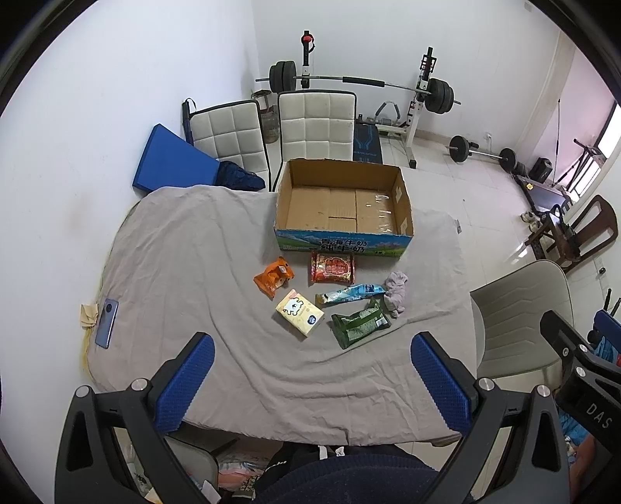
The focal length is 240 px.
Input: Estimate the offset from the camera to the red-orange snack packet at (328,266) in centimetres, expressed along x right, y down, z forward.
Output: (3.9, 0.9, 56.7)
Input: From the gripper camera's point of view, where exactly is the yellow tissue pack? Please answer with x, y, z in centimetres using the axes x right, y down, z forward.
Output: (-3.4, 9.7, 50.0)
